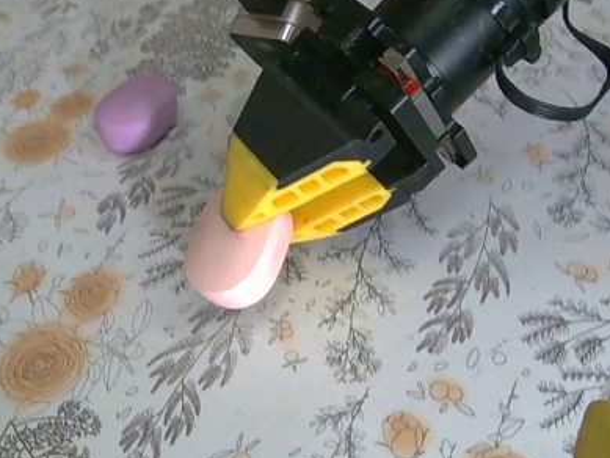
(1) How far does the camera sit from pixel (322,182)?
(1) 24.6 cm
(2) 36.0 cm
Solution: (1) 24.6 cm
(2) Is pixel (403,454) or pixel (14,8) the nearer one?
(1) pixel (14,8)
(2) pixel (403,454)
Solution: (2) pixel (403,454)
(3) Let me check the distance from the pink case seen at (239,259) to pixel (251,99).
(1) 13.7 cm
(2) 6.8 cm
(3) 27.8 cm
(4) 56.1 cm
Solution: (2) 6.8 cm
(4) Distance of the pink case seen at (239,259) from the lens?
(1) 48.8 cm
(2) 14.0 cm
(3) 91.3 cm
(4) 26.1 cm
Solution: (4) 26.1 cm
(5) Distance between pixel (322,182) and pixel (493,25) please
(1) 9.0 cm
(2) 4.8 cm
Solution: (1) 9.0 cm
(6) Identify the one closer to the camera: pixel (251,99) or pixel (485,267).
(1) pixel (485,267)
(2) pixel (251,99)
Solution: (2) pixel (251,99)
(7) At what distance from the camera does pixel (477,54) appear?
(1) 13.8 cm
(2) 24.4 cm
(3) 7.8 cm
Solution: (2) 24.4 cm
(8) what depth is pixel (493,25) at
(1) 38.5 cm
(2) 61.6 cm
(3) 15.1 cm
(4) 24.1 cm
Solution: (4) 24.1 cm
